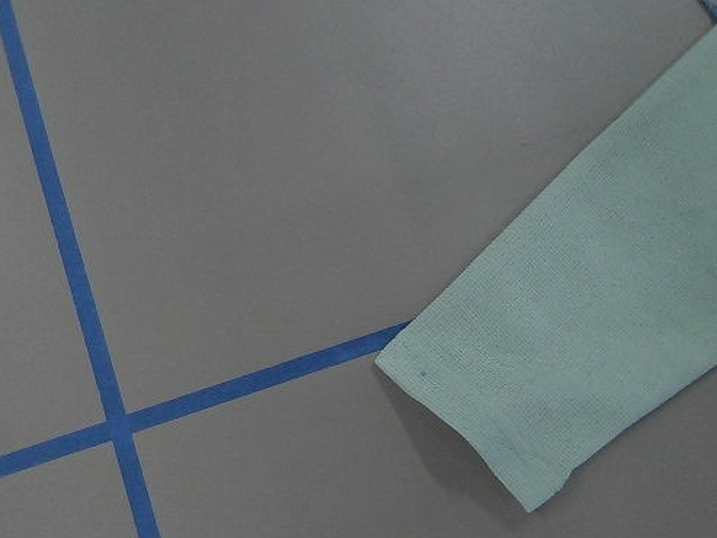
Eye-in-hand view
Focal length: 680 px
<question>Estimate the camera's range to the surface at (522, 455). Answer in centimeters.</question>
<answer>34.3 centimeters</answer>
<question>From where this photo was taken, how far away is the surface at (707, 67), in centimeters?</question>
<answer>41.4 centimeters</answer>
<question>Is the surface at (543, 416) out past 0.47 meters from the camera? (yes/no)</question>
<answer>no</answer>
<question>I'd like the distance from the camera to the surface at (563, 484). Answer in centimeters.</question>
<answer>35.3 centimeters</answer>
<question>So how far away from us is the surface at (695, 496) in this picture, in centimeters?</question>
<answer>36.2 centimeters</answer>
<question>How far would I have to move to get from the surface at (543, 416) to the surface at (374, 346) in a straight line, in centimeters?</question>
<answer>9.3 centimeters</answer>
